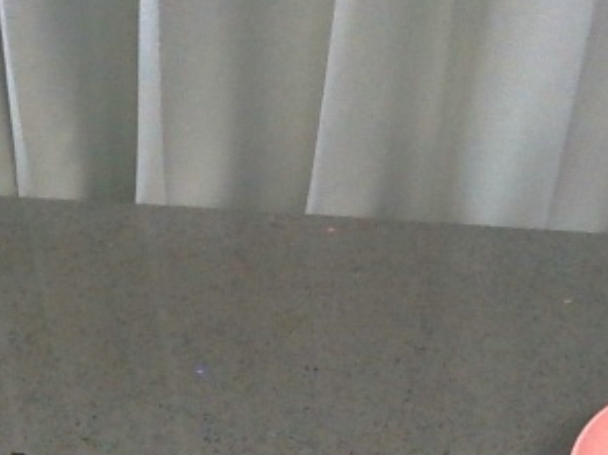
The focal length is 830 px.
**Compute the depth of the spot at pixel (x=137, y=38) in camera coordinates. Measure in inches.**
27.2 in

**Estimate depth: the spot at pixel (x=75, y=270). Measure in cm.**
64.5 cm

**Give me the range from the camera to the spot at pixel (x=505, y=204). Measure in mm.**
713 mm

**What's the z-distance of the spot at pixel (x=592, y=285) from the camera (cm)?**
63.6 cm

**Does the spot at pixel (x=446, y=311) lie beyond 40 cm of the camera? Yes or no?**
yes

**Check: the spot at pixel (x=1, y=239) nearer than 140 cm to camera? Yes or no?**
yes

